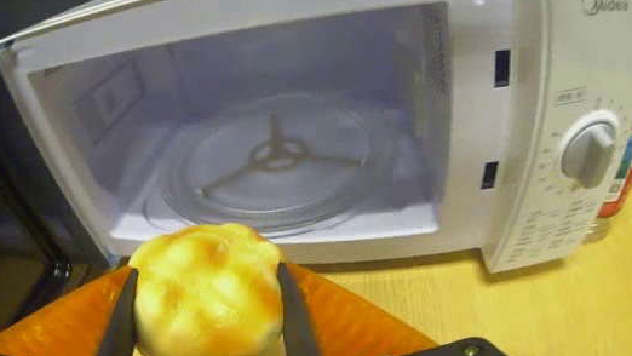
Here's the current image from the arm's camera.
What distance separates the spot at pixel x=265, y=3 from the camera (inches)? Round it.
7
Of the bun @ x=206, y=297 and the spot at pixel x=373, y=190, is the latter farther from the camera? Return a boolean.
True
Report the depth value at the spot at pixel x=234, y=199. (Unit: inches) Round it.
13
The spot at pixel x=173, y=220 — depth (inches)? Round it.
12
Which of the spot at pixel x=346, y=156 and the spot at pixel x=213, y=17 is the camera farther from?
spot at pixel x=346, y=156
